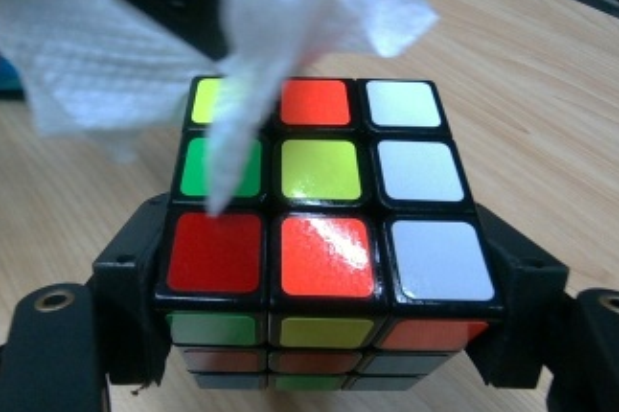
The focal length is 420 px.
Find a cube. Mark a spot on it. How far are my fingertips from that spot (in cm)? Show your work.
Where the fingertips would meet: pixel (298, 227), depth ≈ 11.2 cm
Cube: pixel (320, 219), depth ≈ 7.3 cm
Ahead = object depth - fingertip depth = 7.3 - 11.2 = -3.9 cm
Right of the fingertips ≈ 0.1 cm
Down from the fingertips ≈ -0.4 cm
Total distance = √(ahead² + right² + down²) = √((-3.9)² + 0.1² + (-0.4)²) = 3.9 cm
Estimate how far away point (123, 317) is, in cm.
6.8
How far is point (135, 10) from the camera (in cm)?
8.4
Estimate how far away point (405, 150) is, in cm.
8.0
